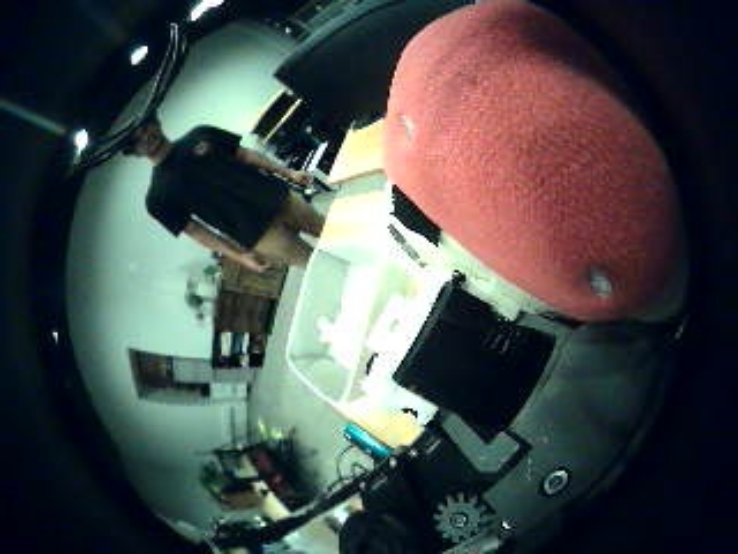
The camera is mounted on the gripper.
Q: From where this photo was taken, how far away is point (340, 160) in m?
A: 0.704 meters
Q: From where this photo was taken, how far away is point (314, 171) in m?
A: 1.851 meters
Q: From where this photo was taken, how far away is point (227, 322) in m?
A: 1.792 meters
Q: From where this photo was taken, how far away is point (247, 261) in m?
A: 0.735 meters
Q: From where this photo was taken, how far away is point (229, 245) in m?
A: 0.691 meters
Q: From where this photo was taken, how far away is point (257, 165) in m?
A: 0.710 meters
